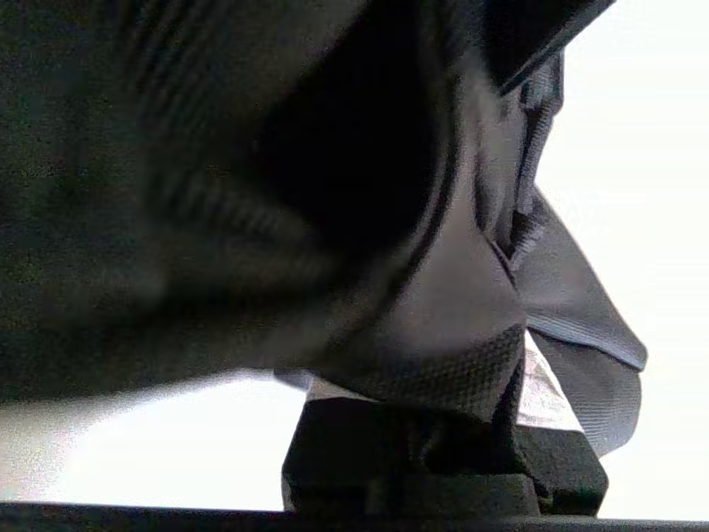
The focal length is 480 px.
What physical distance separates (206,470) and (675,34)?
2.155 ft

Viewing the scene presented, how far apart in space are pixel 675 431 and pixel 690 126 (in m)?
0.312

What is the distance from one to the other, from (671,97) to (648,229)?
0.149 metres

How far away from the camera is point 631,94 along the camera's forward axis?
464 mm

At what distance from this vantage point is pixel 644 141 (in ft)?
1.573

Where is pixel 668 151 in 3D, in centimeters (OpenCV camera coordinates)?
(32.1, -11.7, 47.1)

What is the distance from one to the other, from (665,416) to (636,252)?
0.506 ft

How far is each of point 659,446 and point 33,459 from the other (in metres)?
0.628

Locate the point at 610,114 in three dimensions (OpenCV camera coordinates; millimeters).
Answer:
(254, -150, 461)

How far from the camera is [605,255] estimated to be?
443 millimetres

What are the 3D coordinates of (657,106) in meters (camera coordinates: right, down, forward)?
(0.313, -0.165, 0.475)

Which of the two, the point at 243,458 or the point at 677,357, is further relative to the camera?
the point at 243,458

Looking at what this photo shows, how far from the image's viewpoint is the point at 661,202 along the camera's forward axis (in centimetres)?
45.1

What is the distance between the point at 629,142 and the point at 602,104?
0.053 m

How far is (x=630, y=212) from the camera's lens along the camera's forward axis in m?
0.455

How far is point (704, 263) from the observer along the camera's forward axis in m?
0.401

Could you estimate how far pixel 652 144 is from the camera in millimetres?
478

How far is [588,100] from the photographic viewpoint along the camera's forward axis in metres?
0.456

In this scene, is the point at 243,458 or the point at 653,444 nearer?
the point at 653,444

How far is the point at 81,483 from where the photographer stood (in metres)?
0.546
